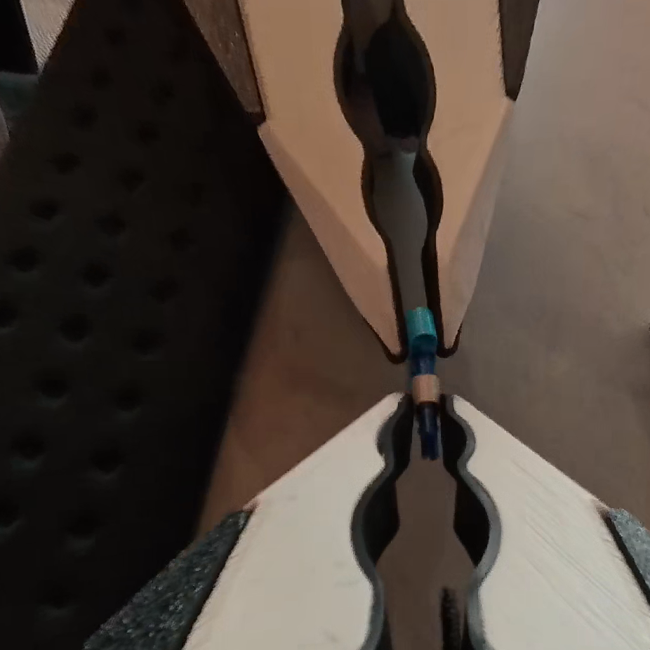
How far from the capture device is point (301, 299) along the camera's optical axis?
0.817ft

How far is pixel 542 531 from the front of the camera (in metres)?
0.079

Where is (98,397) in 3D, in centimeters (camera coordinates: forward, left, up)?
(20.5, 7.2, -2.9)

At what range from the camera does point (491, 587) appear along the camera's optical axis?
7.0 cm

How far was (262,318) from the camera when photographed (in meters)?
0.245

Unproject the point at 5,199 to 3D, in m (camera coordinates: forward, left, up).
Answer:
(0.243, 0.108, 0.037)

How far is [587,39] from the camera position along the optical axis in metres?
0.327

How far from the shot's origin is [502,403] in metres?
0.224

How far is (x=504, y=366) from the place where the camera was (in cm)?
23.3

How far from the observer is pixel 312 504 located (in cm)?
9.3

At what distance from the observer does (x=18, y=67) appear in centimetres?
53.1
